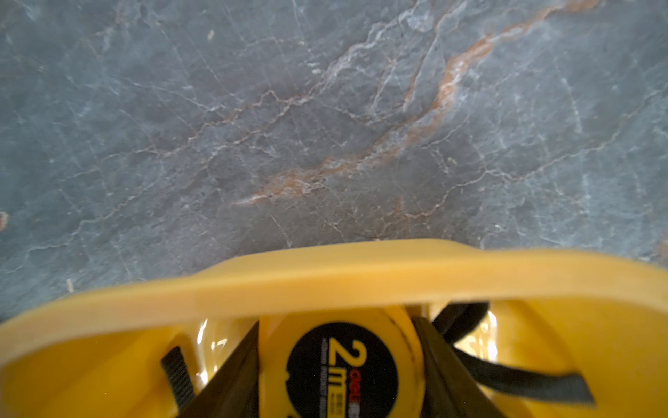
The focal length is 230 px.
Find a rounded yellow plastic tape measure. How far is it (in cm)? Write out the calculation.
Location: (342, 362)
Edges: (260, 362), (423, 362)
Size in the image = 423 − 260 = 163 px
Physical size ≈ 5.0 cm
Distance from the camera = focal length × physical size ÷ size in the image = 230 × 5.0 ÷ 163 = 7.1 cm
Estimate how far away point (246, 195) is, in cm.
9.8
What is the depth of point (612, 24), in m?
0.089
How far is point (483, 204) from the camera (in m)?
0.095
